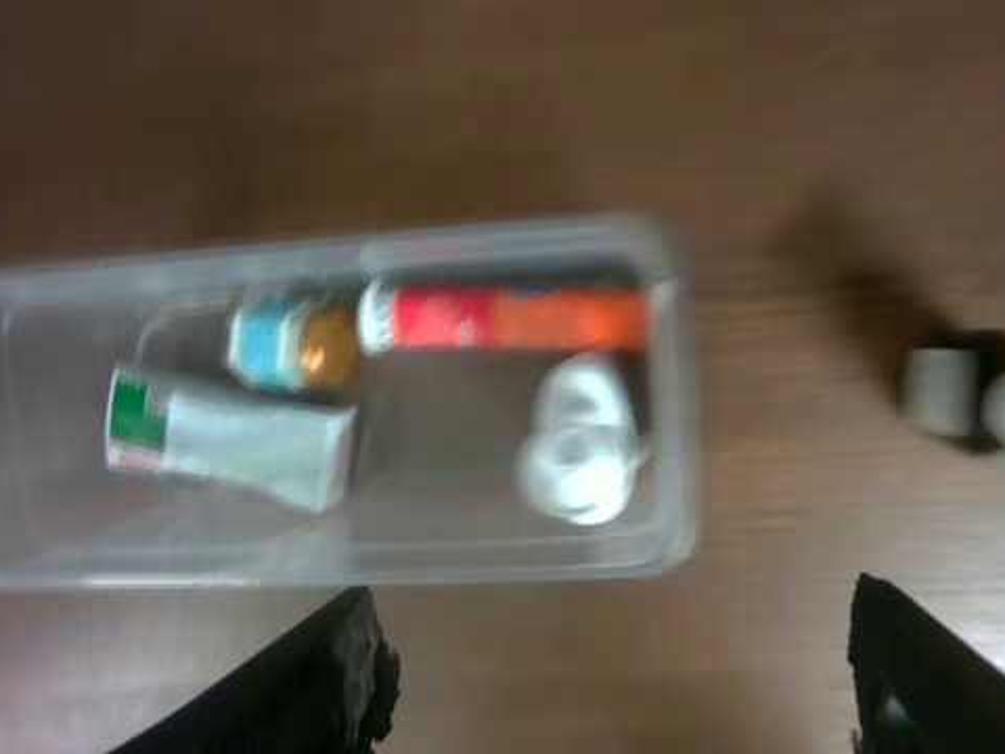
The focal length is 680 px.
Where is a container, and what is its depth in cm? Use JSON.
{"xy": [53, 522], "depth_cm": 39.5}
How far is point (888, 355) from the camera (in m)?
0.329
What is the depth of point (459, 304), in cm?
32.1
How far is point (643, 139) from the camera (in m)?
0.338
